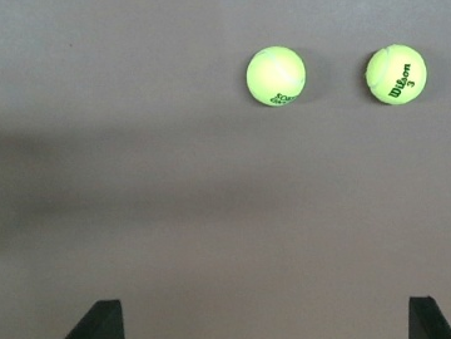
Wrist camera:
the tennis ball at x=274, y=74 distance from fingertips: 39 cm
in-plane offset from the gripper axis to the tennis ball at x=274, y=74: 1 cm to the left; 8 cm up
